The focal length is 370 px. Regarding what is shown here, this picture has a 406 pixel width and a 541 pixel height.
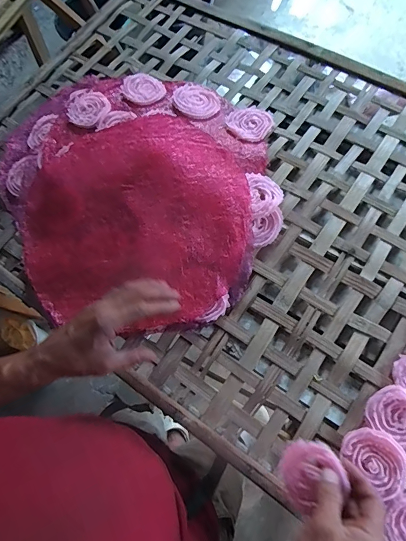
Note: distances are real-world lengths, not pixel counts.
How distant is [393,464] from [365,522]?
10.7 centimetres

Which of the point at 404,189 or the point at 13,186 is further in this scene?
the point at 13,186

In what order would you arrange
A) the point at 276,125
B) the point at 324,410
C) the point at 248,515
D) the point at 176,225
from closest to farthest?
the point at 324,410 → the point at 176,225 → the point at 276,125 → the point at 248,515

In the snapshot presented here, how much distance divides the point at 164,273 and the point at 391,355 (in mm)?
315

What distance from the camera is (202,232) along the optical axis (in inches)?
20.81

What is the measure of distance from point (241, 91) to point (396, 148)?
0.274 metres

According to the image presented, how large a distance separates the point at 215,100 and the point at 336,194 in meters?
0.262

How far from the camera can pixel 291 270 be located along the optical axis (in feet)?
1.746

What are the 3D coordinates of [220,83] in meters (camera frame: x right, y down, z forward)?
(0.031, -0.336, 0.664)

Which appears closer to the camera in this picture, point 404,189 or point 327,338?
point 327,338

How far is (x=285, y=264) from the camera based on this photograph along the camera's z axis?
539mm

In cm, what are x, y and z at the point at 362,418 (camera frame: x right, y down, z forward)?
(19.7, 18.2, 46.5)

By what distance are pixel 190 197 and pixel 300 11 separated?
1.734 metres

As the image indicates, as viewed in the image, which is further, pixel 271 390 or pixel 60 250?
pixel 60 250

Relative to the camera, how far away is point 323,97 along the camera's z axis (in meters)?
0.628

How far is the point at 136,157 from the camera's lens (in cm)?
55.5

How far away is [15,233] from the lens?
59.7cm

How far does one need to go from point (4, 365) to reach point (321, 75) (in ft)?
2.131

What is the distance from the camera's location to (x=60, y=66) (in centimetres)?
69.7

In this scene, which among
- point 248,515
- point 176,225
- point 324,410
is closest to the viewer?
point 324,410

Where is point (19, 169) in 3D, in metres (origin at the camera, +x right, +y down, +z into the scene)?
(-0.311, -0.172, 0.624)

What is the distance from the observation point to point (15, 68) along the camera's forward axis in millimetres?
1896

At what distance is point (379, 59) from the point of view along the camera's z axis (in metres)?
1.654
